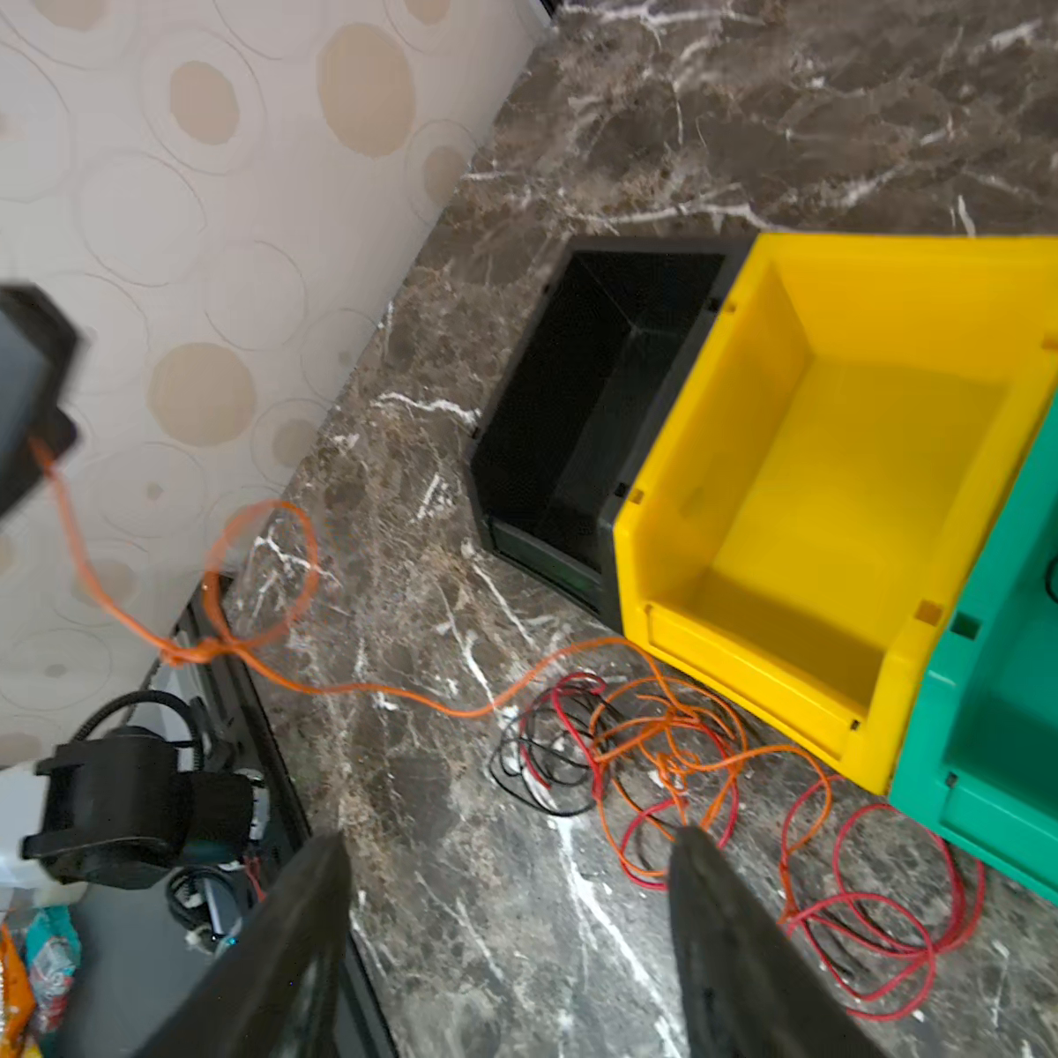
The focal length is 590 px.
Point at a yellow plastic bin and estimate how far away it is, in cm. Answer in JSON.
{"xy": [924, 249], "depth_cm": 21.7}
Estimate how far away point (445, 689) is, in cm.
40.4
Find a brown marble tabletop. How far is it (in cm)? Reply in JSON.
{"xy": [853, 112], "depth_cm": 34.5}
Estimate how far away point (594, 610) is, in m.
0.309
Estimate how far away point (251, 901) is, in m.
0.447
